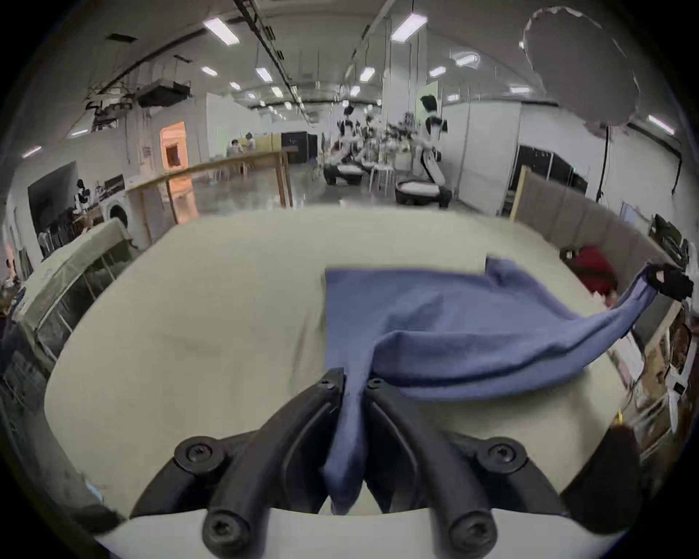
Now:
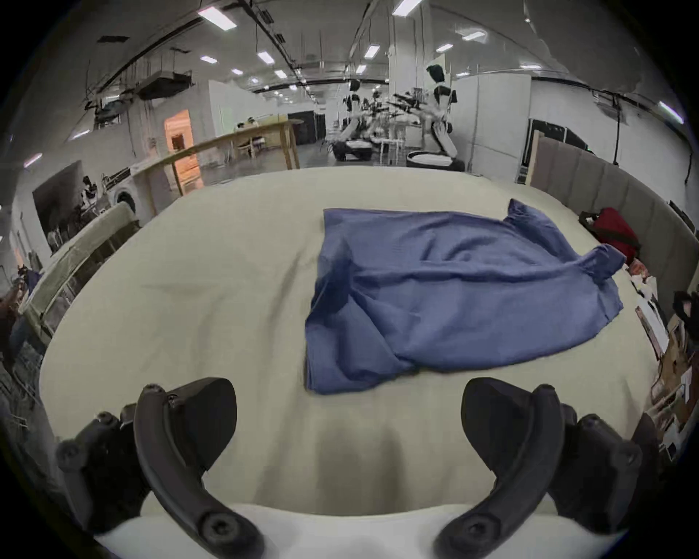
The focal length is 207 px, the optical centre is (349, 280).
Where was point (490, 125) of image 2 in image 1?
[478, 153]
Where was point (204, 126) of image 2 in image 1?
[199, 139]
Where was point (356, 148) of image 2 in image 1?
[347, 174]
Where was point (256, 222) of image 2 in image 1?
[261, 278]
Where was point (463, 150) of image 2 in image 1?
[450, 178]
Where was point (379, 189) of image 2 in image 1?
[371, 241]
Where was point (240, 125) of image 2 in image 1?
[234, 141]
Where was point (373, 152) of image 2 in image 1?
[363, 176]
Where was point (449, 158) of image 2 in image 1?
[437, 187]
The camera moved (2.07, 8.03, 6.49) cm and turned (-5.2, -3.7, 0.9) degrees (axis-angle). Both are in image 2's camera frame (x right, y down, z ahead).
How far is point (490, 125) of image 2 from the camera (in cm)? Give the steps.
In image 1: (478, 153)
Lens distortion: too large to triangulate
Depth ~ 191.3 cm
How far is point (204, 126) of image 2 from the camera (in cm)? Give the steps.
In image 1: (199, 139)
Lens distortion: too large to triangulate
Depth ~ 398.5 cm
